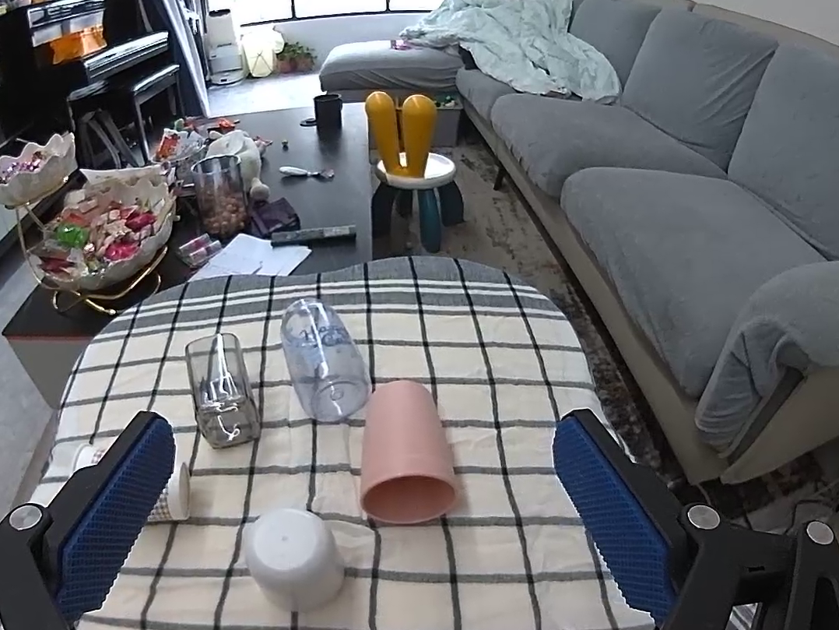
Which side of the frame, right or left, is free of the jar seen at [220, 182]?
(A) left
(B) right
(B)

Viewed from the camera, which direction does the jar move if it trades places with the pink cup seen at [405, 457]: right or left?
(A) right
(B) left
(A)

